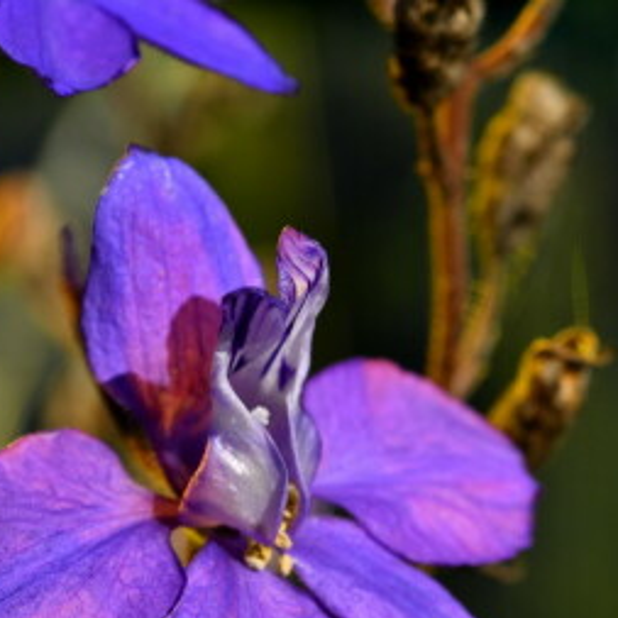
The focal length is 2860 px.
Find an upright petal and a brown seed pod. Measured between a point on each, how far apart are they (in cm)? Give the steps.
Upright petal: pixel (162, 299), depth: about 16.4 cm
Brown seed pod: pixel (523, 162), depth: about 18.6 cm
Gap across the image: about 2.5 cm
Depth gap = 18.6 - 16.4 = 2.2 cm
Straight-line distance = sqrt(gap across the image^2 + depth gap^2) = sqrt(2.5^2 + 2.2^2) = 3.3 cm
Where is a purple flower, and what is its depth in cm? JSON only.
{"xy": [235, 487], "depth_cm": 16.1}
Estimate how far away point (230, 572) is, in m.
0.160
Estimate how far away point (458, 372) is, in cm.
17.9
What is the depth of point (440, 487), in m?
0.171
